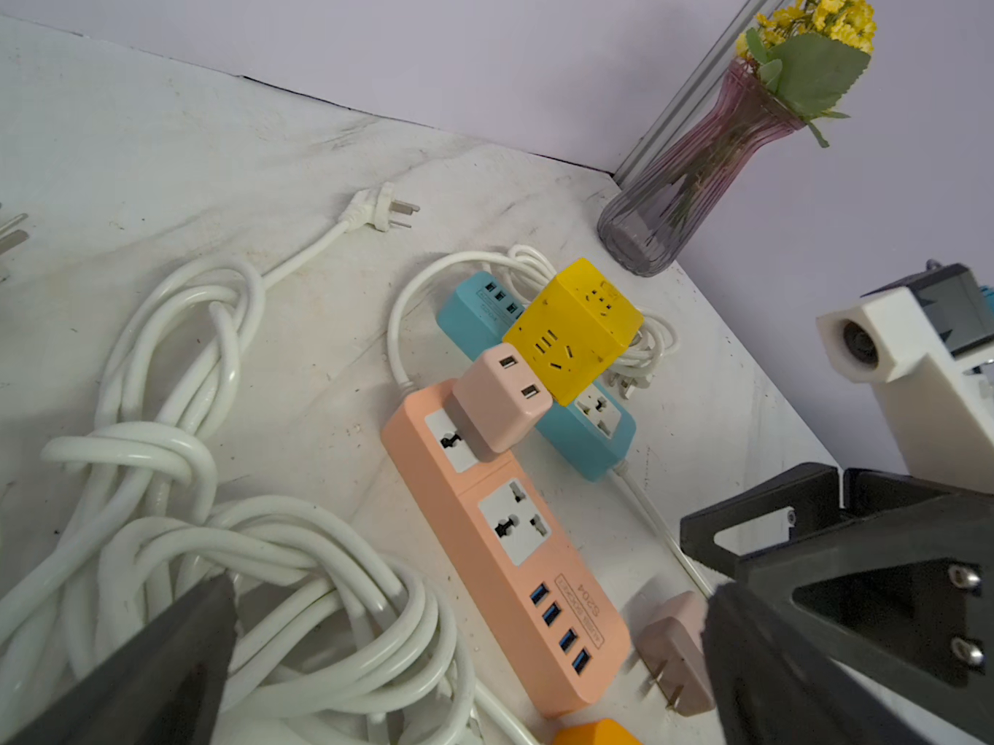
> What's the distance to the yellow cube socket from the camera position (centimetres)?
I'd say 31.1 centimetres.
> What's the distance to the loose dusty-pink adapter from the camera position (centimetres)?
I'd say 26.4 centimetres.
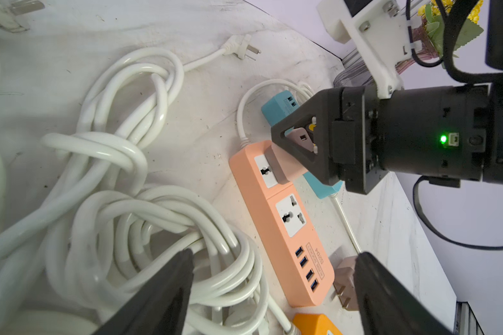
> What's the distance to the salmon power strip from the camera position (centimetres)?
I'd say 21.8 centimetres.
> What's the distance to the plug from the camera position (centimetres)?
I'd say 22.2 centimetres.
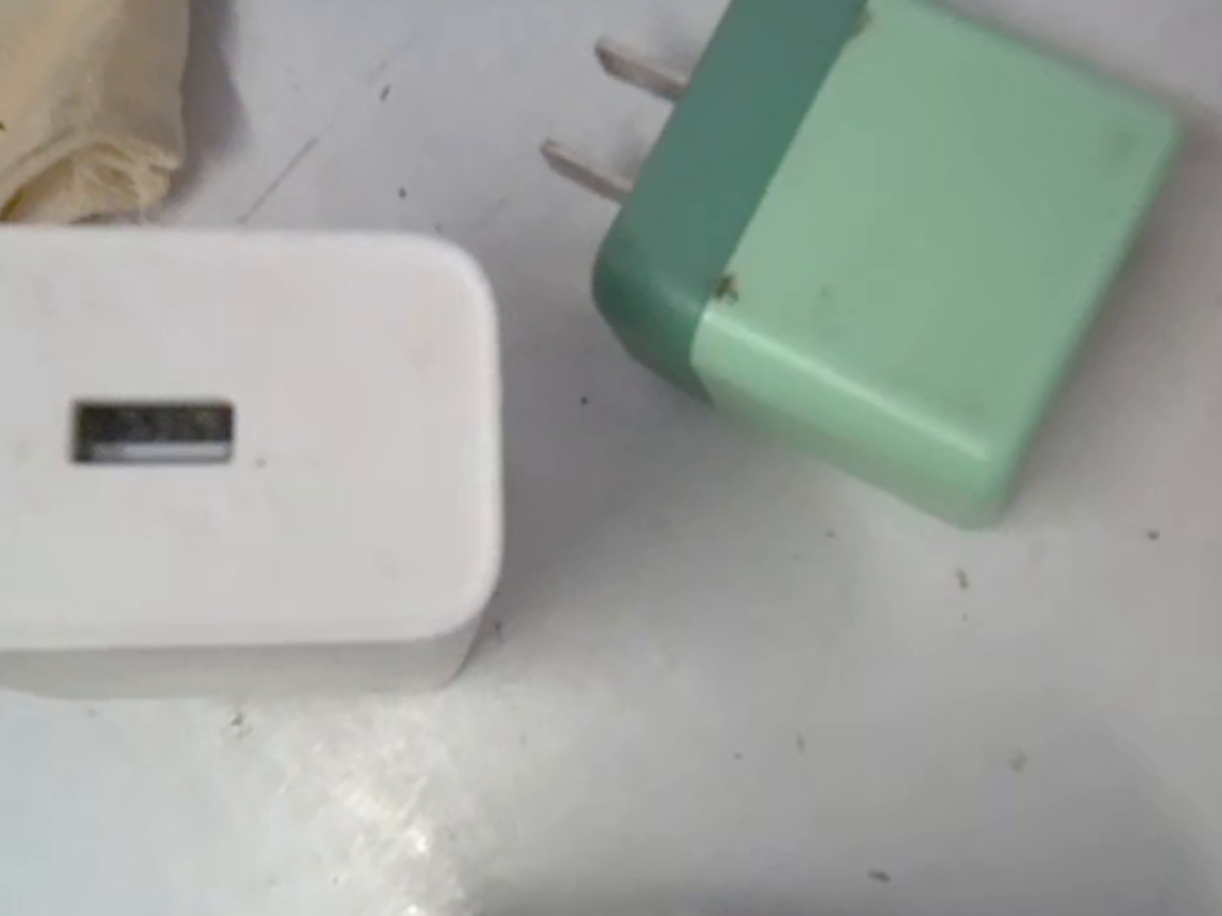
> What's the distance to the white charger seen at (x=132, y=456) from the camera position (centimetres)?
I'd say 9.4 centimetres.
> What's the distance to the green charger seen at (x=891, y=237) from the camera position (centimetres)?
I'd say 11.6 centimetres.
